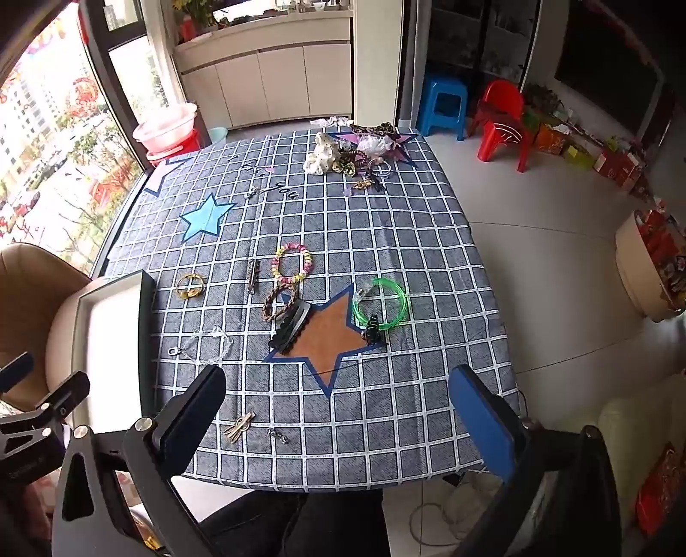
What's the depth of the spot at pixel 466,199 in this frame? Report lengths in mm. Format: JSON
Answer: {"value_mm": 1234}
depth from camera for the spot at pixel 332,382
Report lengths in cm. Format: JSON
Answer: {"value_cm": 32.9}
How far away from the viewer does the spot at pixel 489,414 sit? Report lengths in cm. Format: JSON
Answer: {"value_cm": 7.1}
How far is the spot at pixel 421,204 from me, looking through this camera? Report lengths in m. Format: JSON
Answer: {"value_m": 0.471}
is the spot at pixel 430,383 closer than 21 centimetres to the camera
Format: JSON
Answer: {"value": false}
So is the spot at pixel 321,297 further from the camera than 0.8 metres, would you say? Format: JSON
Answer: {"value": false}
